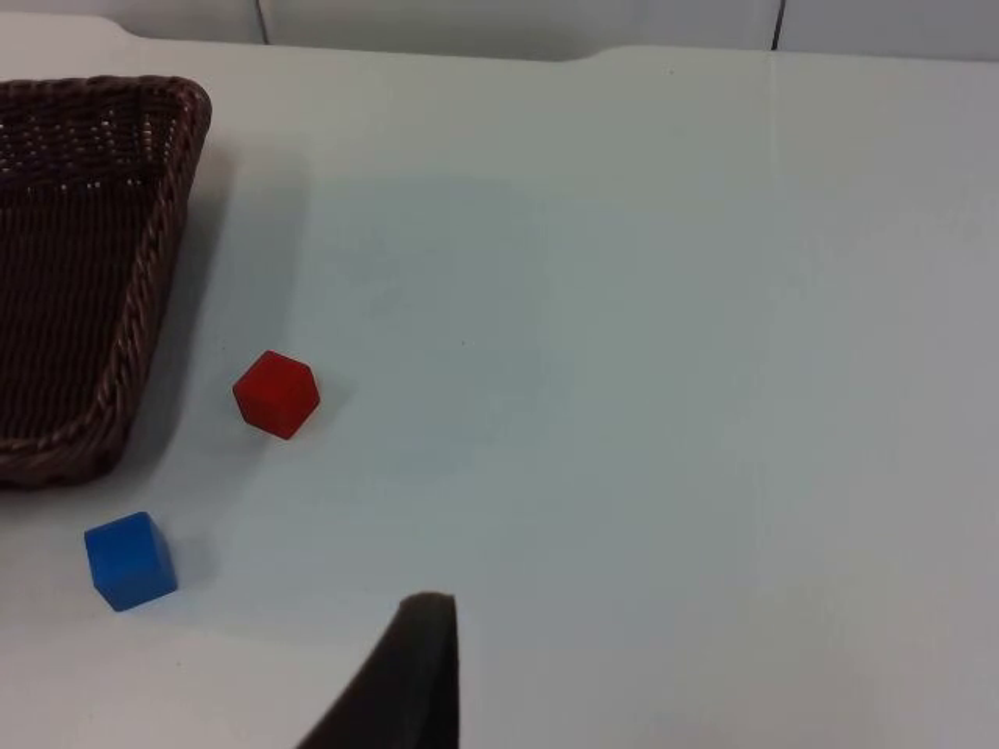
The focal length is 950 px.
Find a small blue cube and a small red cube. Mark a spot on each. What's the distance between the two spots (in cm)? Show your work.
Small blue cube: at (130, 560), depth ≈ 41.6 cm
Small red cube: at (278, 395), depth ≈ 47.9 cm
Offset in the image plane ≈ 8.8 cm
Depth offset = 47.9 - 41.6 = 6.3 cm
Total distance = sqrt(offset in the image plane^2 + depth offset^2) = sqrt(8.8^2 + 6.3^2) = 10.8 cm
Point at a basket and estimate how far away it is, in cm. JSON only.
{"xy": [155, 256], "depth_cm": 48.9}
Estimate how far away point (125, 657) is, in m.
0.419
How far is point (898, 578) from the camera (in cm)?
43.2
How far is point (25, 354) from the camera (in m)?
0.523
